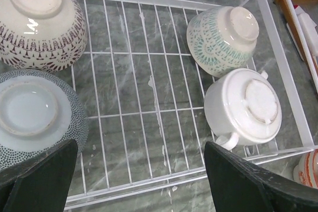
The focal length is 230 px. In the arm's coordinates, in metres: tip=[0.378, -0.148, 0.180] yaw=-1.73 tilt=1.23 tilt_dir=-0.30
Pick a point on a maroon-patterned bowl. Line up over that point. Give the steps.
Maroon-patterned bowl: pixel (34, 23)
Where the gripper would land: (97, 170)
Gap right in the picture ≈ -0.089 m
Gap up in the picture ≈ 0.124 m
Picture right, in the arm's axes = (cos(yaw), sin(yaw)) = (cos(-1.73), sin(-1.73)) = (-0.159, -0.987)
Picture up, in the arm's axes = (-sin(yaw), cos(yaw)) = (0.987, -0.159)
Move = gap right × picture right + gap up × picture up = -0.089 × (-0.159, -0.987) + 0.124 × (0.987, -0.159) = (0.137, 0.068) m
Target = tip + move = (0.378, -0.148) + (0.137, 0.068) = (0.515, -0.080) m
Distance to move = √(0.137² + 0.068²) = 0.153 m
Lined up already (within 0.02 m)? 0.153 ≥ 0.02, so no
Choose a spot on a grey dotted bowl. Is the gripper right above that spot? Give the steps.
Grey dotted bowl: pixel (22, 118)
Where the gripper would land: (97, 170)
Gap right in the picture ≈ -0.083 m
Gap up in the picture ≈ 0.028 m
Picture right, in the arm's axes = (cos(yaw), sin(yaw)) = (cos(-1.73), sin(-1.73)) = (-0.159, -0.987)
Picture up, in the arm's axes = (-sin(yaw), cos(yaw)) = (0.987, -0.159)
Move = gap right × picture right + gap up × picture up = -0.083 × (-0.159, -0.987) + 0.028 × (0.987, -0.159) = (0.041, 0.077) m
Target = tip + move = (0.378, -0.148) + (0.041, 0.077) = (0.419, -0.071) m
Distance to move = √(0.041² + 0.077²) = 0.087 m
Lined up (within 0.02 m)? 0.087 ≥ 0.02, so no
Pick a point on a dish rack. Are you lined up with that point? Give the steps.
Dish rack: pixel (149, 100)
Where the gripper would land: (97, 170)
Gap right in the picture ≈ 0.071 m
Gap up in the picture ≈ 0.109 m
Picture right, in the arm's axes = (cos(yaw), sin(yaw)) = (cos(-1.73), sin(-1.73)) = (-0.159, -0.987)
Picture up, in the arm's axes = (-sin(yaw), cos(yaw)) = (0.987, -0.159)
Move = gap right × picture right + gap up × picture up = 0.071 × (-0.159, -0.987) + 0.109 × (0.987, -0.159) = (0.096, -0.087) m
Target = tip + move = (0.378, -0.148) + (0.096, -0.087) = (0.474, -0.235) m
Distance to move = √(0.096² + (-0.087)²) = 0.130 m
Lined up (within 0.02 m)? 0.130 ≥ 0.02, so no
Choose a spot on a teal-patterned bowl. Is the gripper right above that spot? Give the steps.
Teal-patterned bowl: pixel (222, 33)
Where the gripper would land: (97, 170)
Gap right in the picture ≈ 0.139 m
Gap up in the picture ≈ 0.180 m
Picture right, in the arm's axes = (cos(yaw), sin(yaw)) = (cos(-1.73), sin(-1.73)) = (-0.159, -0.987)
Picture up, in the arm's axes = (-sin(yaw), cos(yaw)) = (0.987, -0.159)
Move = gap right × picture right + gap up × picture up = 0.139 × (-0.159, -0.987) + 0.180 × (0.987, -0.159) = (0.156, -0.166) m
Target = tip + move = (0.378, -0.148) + (0.156, -0.166) = (0.534, -0.314) m
Distance to move = √(0.156² + (-0.166)²) = 0.228 m
Lined up (within 0.02 m)? 0.228 ≥ 0.02, so no
